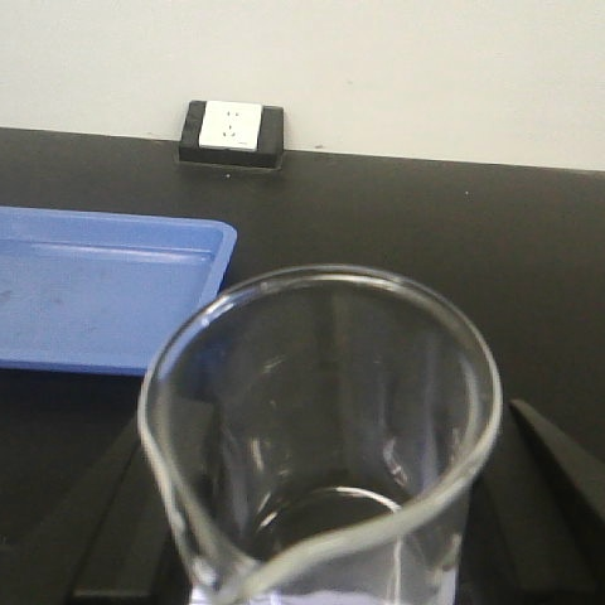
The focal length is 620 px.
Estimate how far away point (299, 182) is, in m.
0.90
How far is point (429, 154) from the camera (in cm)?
101.2
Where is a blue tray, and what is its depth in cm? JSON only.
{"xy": [68, 290], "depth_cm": 62.5}
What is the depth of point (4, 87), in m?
0.99
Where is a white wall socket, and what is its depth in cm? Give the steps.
Pixel: (230, 125)
Opposite edges: (202, 123), (258, 127)
Apparent span = √((258 - 202)² + (127 - 123)²) = 56 px
Actual span ≈ 8.6 cm
Depth = focal length · actual span / apparent span = 620 · 8.6 / 56 = 95.2 cm
